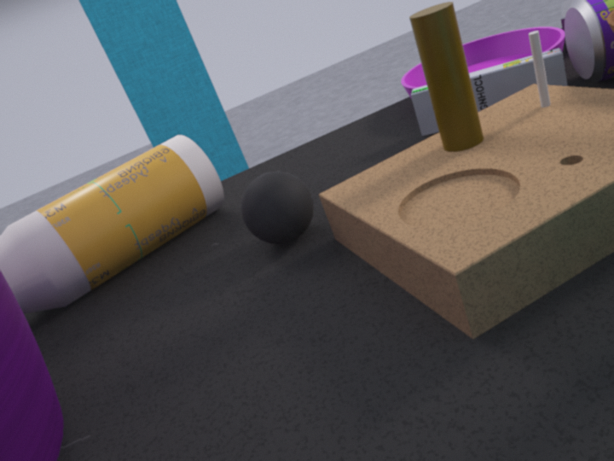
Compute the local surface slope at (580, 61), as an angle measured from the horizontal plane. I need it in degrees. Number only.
90

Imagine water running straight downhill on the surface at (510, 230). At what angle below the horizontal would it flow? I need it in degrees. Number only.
0

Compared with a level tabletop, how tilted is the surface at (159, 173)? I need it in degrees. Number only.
51

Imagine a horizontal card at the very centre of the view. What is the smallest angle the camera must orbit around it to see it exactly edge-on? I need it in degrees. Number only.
25

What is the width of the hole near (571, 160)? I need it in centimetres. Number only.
0.8

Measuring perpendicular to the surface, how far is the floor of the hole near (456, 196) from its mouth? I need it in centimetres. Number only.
0.3

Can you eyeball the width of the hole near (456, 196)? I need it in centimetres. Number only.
4.9

